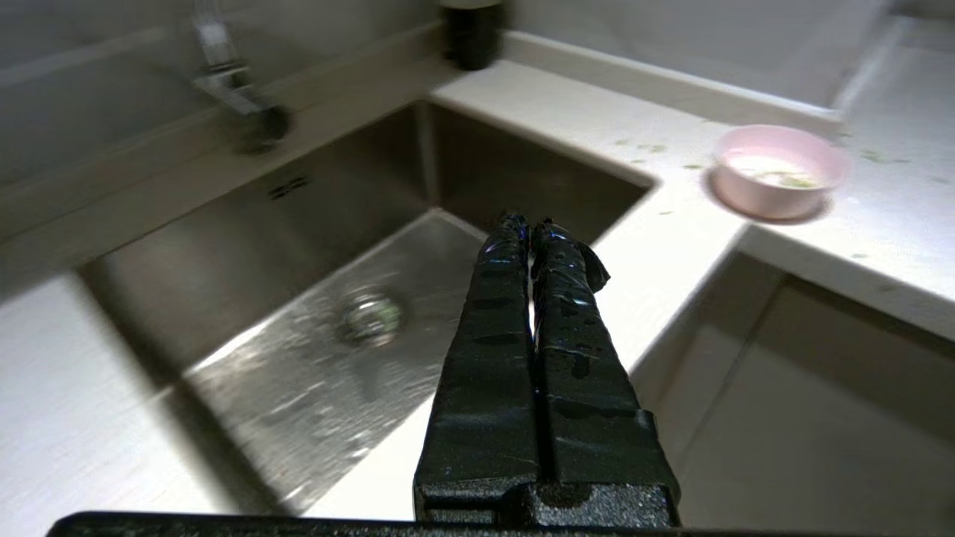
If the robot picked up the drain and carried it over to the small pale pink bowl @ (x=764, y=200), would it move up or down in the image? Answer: up
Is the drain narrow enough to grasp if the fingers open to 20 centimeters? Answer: yes
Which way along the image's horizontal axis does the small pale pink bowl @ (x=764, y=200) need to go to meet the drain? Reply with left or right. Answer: left
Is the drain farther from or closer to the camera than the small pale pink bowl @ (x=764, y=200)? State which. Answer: farther
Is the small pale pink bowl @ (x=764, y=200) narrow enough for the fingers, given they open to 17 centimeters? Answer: yes
